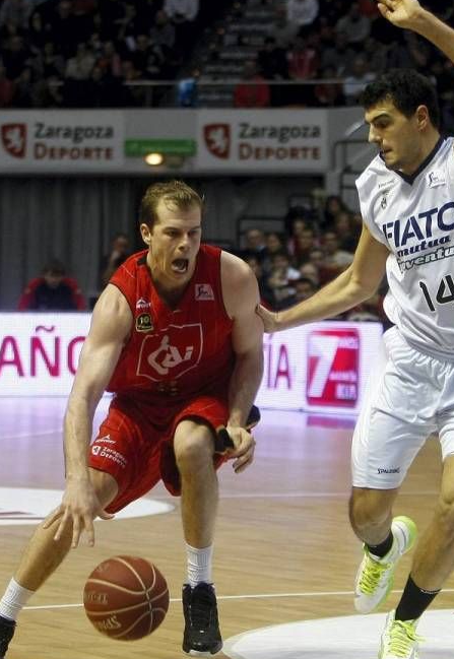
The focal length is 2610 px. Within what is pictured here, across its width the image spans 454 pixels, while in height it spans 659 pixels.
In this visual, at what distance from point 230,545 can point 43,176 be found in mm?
26232

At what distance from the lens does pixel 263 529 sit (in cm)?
1545

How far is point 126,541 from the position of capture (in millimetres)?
14573

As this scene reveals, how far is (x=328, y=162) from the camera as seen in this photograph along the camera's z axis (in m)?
34.7

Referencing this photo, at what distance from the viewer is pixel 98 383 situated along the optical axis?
30.0 feet

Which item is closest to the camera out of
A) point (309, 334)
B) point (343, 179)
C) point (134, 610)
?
point (134, 610)

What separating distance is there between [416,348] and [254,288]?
720mm

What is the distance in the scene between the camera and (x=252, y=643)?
393 inches

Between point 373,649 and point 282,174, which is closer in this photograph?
point 373,649

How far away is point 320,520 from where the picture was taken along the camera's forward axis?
1607 centimetres

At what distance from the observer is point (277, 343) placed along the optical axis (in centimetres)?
2829

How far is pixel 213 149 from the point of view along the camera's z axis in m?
35.7

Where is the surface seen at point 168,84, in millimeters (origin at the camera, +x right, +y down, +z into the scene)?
(-814, -3384, 36103)

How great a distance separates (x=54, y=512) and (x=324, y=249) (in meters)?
20.9

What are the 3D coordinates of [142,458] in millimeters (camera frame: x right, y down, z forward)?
(-313, 479, 9699)

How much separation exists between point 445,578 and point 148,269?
161cm

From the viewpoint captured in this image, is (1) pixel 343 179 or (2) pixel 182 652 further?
(1) pixel 343 179

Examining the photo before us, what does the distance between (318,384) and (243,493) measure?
32.4 feet

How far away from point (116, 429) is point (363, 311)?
18922 mm

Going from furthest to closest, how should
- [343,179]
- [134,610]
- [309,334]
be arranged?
1. [343,179]
2. [309,334]
3. [134,610]

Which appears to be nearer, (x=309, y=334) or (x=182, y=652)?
(x=182, y=652)

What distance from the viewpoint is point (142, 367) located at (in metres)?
9.72

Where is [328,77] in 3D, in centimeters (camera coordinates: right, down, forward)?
(137, -340, 3522)
